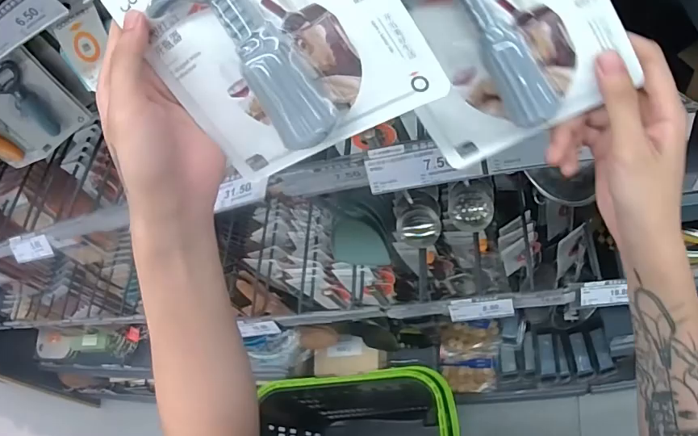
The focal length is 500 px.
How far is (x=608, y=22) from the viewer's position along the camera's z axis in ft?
0.846

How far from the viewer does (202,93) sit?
284 mm

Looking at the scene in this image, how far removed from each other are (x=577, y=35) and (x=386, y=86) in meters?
0.128

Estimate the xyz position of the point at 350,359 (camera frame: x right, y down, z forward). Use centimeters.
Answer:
(0.0, 42.1, 144.6)

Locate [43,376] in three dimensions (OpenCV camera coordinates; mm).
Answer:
(-1376, 675, 1839)

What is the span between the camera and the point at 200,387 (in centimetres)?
33.9

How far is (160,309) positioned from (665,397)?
0.375 metres

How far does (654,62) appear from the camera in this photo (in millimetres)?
260

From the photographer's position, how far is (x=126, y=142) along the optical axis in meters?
0.251

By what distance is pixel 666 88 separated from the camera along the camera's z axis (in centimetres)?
25.7

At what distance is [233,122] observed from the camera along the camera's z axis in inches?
11.56

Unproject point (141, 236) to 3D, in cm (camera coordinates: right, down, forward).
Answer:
(-12.5, 1.0, 28.2)

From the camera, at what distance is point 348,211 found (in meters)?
0.789

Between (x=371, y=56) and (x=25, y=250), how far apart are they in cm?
63.3

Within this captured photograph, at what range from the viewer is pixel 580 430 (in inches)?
50.24

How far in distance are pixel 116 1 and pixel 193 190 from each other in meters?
0.127
